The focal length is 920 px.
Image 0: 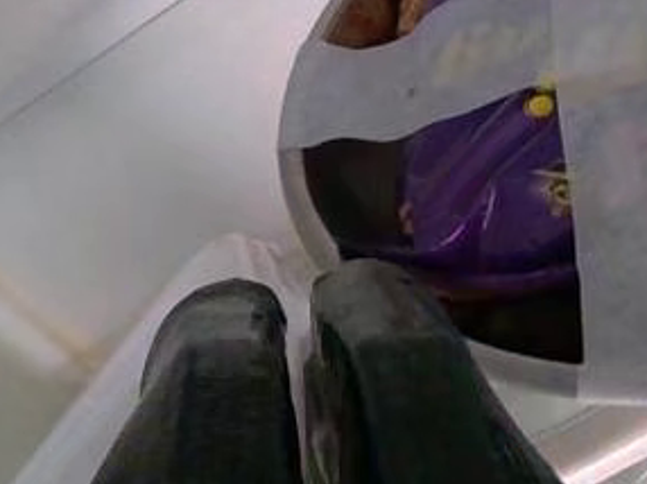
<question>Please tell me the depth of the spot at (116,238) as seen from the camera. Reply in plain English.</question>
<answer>The spot at (116,238) lies at roughly 425 mm from the camera.</answer>
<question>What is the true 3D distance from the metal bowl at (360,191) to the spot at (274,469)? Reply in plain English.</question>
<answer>A string stretched from the metal bowl at (360,191) to the spot at (274,469) would measure 141 mm.</answer>
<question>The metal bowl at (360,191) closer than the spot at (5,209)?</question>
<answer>yes</answer>
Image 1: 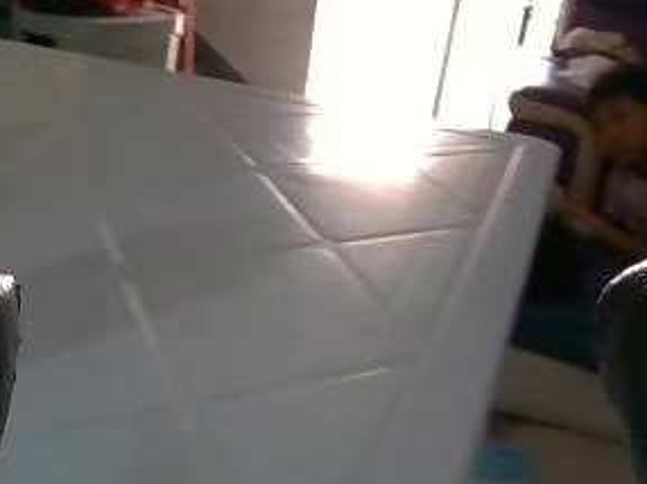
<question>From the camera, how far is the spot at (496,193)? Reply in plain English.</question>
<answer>From where the picture was taken, the spot at (496,193) is about 575 mm away.</answer>
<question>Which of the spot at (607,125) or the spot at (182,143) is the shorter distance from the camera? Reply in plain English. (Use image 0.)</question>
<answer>Between the spot at (607,125) and the spot at (182,143), the lens is nearest to the spot at (607,125).</answer>
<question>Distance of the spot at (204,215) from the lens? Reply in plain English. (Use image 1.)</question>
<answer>The spot at (204,215) lies at roughly 481 mm from the camera.</answer>
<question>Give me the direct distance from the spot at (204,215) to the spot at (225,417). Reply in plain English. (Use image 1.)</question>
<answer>The spot at (225,417) lies at a distance from the spot at (204,215) of about 193 mm.</answer>
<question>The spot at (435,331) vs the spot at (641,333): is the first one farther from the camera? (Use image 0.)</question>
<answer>no</answer>
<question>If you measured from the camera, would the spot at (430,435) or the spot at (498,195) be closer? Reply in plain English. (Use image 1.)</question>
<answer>Comparing how far the spot at (430,435) and the spot at (498,195) are from the camera, the nearer is the spot at (430,435).</answer>
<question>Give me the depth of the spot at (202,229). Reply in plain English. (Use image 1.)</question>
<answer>The depth of the spot at (202,229) is 460 mm.</answer>
